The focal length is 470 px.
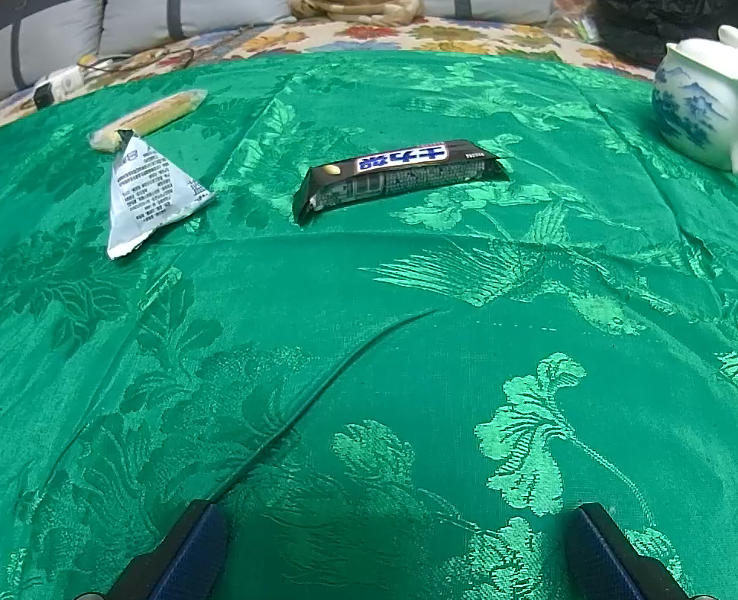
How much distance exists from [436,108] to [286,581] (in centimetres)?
29.7

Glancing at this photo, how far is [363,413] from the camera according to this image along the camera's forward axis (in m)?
0.13

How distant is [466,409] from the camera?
133 mm

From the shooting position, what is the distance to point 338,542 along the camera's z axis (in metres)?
0.11

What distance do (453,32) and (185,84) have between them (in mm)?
666

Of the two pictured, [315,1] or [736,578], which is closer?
[736,578]

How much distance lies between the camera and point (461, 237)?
7.60 inches

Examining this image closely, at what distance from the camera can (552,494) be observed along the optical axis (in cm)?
11.1

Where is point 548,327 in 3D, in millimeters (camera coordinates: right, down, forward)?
(62, 8, 155)

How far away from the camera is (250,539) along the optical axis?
107 mm

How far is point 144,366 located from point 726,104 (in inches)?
14.06

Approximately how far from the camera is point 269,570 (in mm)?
101

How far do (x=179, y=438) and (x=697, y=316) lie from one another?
0.20 meters

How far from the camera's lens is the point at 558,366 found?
0.466ft

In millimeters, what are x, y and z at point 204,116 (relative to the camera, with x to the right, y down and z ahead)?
(-126, -145, 331)

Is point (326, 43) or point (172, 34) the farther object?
point (172, 34)

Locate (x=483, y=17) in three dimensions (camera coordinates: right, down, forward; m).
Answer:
(0.268, -0.716, 0.998)

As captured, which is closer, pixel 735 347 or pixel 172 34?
pixel 735 347

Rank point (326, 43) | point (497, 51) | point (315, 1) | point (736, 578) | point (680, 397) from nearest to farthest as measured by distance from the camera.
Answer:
1. point (736, 578)
2. point (680, 397)
3. point (497, 51)
4. point (326, 43)
5. point (315, 1)

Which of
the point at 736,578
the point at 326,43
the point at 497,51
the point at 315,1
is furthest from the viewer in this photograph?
the point at 315,1

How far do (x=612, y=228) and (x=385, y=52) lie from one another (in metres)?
0.34

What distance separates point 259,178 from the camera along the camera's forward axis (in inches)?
9.55

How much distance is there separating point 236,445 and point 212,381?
1.04 inches
